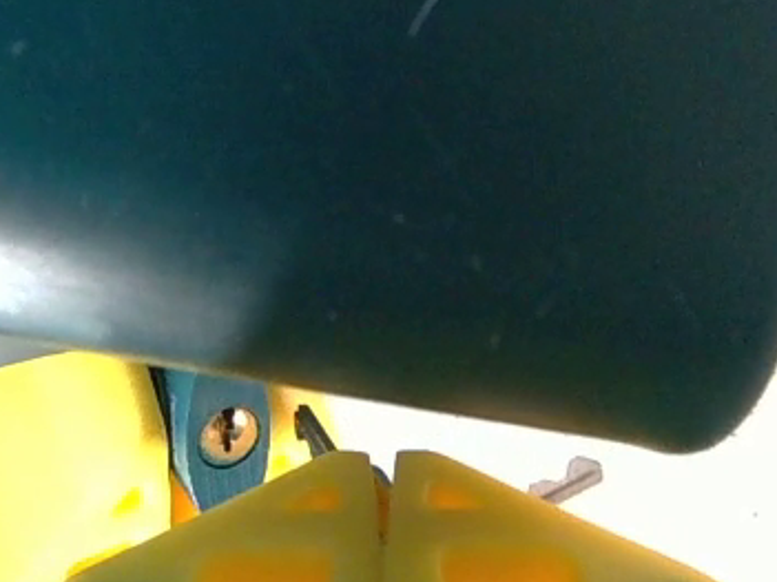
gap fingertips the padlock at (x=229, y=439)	1 in.
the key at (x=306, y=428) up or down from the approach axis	Down.
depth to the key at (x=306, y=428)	5 in.
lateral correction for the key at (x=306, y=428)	Left.
